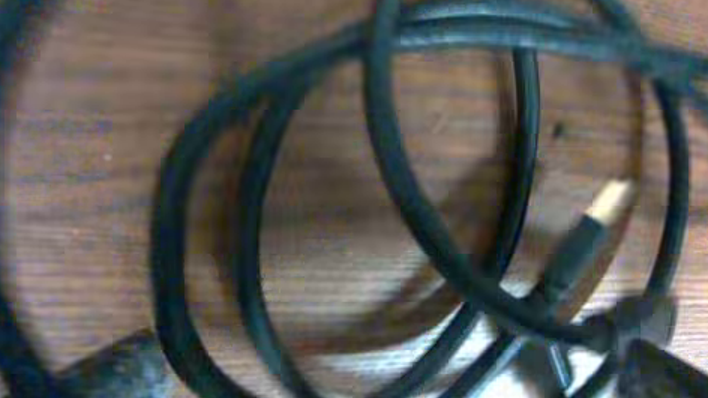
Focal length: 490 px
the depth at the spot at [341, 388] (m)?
Roughly 0.118m.
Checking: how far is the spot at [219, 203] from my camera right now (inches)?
4.2in or so.
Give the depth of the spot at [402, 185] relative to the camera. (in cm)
Maybe 10.4cm.
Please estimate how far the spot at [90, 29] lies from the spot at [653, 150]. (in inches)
Best guess: 5.9in.
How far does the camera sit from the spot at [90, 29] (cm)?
9.7cm.
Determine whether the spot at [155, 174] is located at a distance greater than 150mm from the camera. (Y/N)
N
